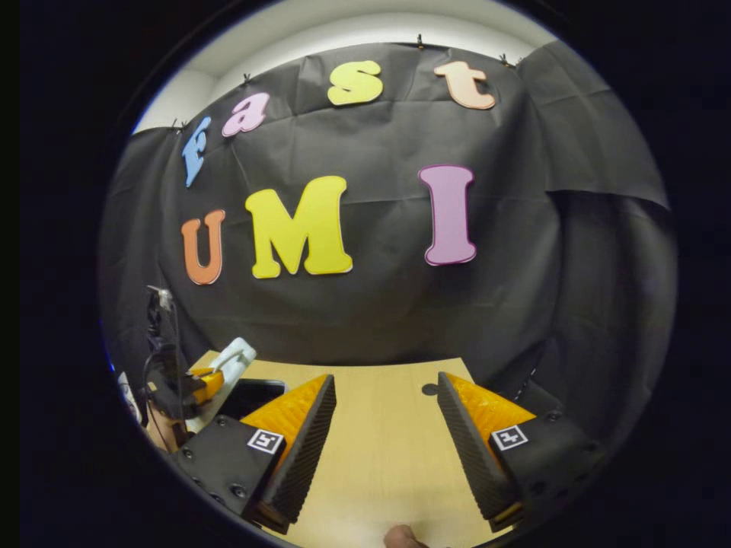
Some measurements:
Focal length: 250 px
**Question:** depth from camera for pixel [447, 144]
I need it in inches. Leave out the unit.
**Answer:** 24.2

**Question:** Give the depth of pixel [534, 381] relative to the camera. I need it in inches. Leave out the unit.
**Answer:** 29.7

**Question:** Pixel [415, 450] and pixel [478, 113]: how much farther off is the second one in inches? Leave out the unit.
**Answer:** 6.7

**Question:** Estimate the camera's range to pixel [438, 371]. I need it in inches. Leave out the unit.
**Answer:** 27.9

